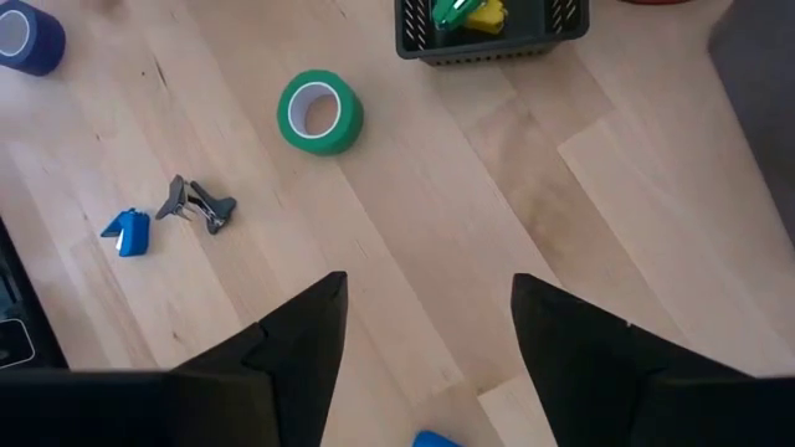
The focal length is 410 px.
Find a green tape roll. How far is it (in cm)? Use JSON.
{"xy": [316, 85], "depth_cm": 30.0}
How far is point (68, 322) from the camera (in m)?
0.380
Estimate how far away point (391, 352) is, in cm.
30.8
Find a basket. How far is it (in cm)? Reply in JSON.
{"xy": [544, 22], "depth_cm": 28.0}
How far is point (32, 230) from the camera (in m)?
0.393
